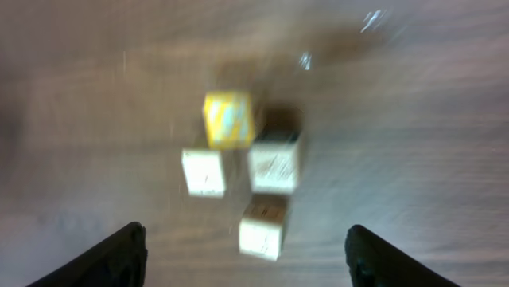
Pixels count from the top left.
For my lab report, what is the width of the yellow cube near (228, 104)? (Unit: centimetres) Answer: 3.2
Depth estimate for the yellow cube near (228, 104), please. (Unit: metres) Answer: 0.159
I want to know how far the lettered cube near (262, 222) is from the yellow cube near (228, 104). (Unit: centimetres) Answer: 9.2
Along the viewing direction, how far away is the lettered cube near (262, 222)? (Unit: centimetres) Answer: 19.3
